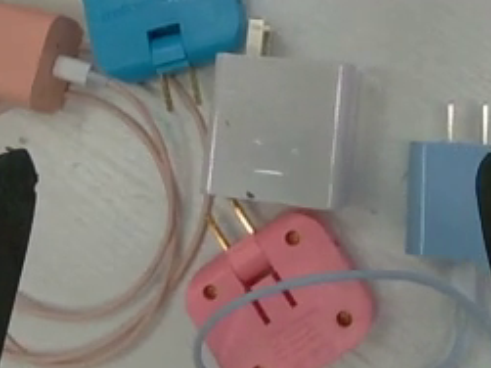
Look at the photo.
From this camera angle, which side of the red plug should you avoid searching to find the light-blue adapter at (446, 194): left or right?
Left
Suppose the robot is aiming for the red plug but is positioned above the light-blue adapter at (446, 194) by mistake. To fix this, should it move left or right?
Left
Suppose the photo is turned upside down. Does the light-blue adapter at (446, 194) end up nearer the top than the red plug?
No
